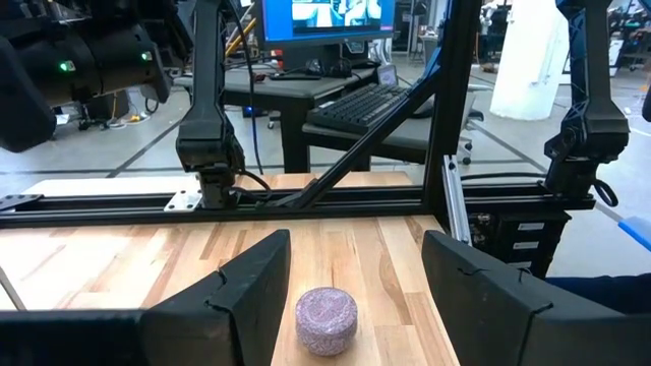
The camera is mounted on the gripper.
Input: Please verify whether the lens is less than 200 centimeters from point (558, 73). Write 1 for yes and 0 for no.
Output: 0
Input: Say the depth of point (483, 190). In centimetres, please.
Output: Point (483, 190) lies at roughly 58.0 centimeters from the camera.
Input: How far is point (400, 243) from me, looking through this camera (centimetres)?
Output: The z-distance from the camera to point (400, 243) is 48.0 centimeters.
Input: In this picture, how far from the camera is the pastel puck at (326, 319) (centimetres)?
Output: The depth at the pastel puck at (326, 319) is 31.1 centimeters.
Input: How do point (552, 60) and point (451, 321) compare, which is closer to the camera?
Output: Of point (552, 60) and point (451, 321), the camera is closer to point (451, 321).
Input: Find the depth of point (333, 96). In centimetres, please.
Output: Point (333, 96) lies at roughly 87.1 centimeters from the camera.
